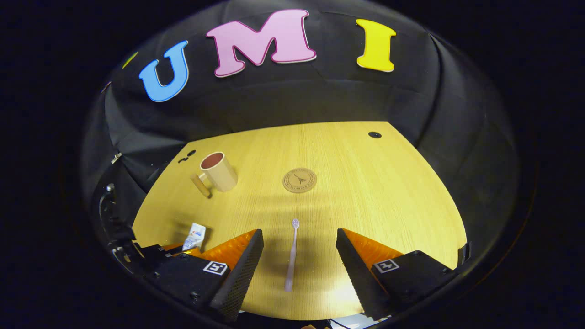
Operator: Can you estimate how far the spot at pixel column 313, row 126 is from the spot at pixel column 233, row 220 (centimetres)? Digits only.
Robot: 51.3
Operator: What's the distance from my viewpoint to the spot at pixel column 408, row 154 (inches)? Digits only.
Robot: 16.0
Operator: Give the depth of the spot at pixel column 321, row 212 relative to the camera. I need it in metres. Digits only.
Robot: 0.306
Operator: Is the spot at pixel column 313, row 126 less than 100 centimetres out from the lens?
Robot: yep
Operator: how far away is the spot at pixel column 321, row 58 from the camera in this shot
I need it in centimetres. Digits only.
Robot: 36.1
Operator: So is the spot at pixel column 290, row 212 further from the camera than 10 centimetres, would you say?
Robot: yep
